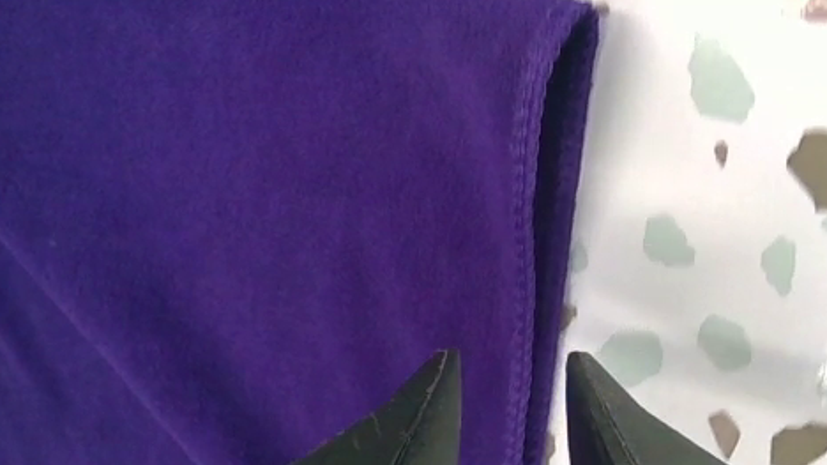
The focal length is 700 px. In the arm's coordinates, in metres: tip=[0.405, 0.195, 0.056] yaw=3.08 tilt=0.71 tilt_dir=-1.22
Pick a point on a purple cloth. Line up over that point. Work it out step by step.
Purple cloth: at (258, 167)
Spot straight below the gripper: (564, 315)
Error right in the image: about -0.091 m
Error up in the image: about 0.037 m
Image right, in the arm's axes = (cos(yaw), sin(yaw)) = (cos(3.08), sin(3.08)) = (-0.998, 0.062)
Image up, in the arm's axes = (-sin(yaw), cos(yaw)) = (-0.062, -0.998)
Move = error right * image right + error up * image up = -0.091 * (-0.998, 0.062) + 0.037 * (-0.062, -0.998) = (0.089, -0.043) m
Goal = tip + move = (0.405, 0.195) + (0.089, -0.043) = (0.494, 0.152) m
Length of the move = sqrt(0.089^2 + (-0.043)^2) = 0.099 m
Lined up to begin with (within 0.02 m)? 0.099 >= 0.02, so no
